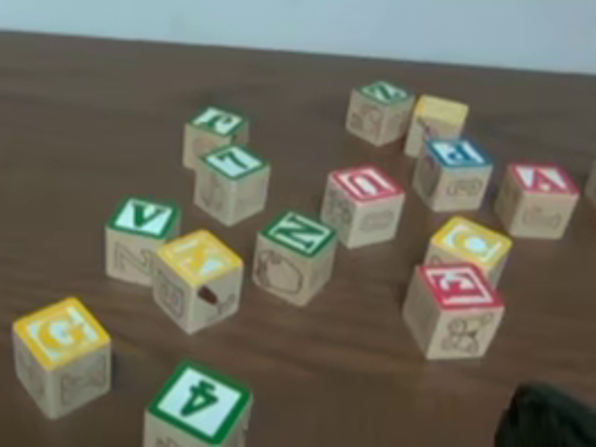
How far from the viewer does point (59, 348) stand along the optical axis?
0.902ft

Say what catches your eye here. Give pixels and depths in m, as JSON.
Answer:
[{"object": "green block", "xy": [199, 425], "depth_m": 0.261}]

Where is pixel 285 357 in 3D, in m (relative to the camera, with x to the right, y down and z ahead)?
(-0.007, 0.059, 0.335)

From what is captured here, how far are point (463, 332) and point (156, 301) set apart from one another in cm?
13.6

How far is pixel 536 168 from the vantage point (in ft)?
1.441

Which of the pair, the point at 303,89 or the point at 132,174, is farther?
the point at 303,89

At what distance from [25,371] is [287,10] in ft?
1.317

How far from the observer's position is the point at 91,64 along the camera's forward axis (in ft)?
1.802

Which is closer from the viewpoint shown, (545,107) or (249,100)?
(249,100)

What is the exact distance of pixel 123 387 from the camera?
30.5cm

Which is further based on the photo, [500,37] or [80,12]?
[500,37]

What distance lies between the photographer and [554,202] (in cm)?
42.5

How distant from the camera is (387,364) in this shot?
1.123ft

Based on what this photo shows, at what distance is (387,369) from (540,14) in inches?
15.14

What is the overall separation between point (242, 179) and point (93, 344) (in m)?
0.141

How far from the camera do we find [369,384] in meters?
0.331

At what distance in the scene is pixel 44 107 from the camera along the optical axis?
0.486 metres

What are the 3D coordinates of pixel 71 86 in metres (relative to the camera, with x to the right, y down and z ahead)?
(-0.165, -0.100, 0.513)
